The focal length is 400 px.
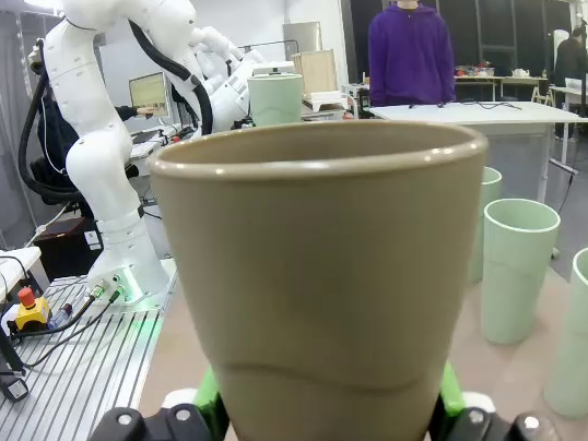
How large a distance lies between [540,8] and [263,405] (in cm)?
760.0

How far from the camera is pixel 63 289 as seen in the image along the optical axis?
0.95 m

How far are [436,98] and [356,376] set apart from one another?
7.846ft

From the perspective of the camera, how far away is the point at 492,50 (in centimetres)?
550.4

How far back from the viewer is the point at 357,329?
68 millimetres

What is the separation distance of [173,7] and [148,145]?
6.518ft

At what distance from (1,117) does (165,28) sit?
13.816 ft

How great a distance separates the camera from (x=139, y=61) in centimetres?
519.1

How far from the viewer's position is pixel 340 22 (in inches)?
217.00

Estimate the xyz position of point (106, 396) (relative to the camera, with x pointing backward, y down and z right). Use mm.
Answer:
(-590, 310, -336)

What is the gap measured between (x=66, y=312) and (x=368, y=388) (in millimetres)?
969

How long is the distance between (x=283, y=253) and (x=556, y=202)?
139.69 inches

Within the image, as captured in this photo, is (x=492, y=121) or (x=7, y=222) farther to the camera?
(x=7, y=222)

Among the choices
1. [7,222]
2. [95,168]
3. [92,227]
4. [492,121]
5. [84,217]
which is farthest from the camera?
[7,222]

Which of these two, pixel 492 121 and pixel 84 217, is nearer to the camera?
pixel 492 121

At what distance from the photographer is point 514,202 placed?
0.40 meters

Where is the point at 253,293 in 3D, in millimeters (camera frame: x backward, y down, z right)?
(-68, 13, -7)

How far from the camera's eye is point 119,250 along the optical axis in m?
0.83

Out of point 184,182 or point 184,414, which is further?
point 184,414

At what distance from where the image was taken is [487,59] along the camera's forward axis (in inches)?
219.26

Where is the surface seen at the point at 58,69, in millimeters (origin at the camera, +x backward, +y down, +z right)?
(-644, -307, -472)

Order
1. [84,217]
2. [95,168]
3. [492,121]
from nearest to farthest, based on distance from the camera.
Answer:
[95,168] < [492,121] < [84,217]

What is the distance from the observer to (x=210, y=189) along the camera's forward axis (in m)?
0.06
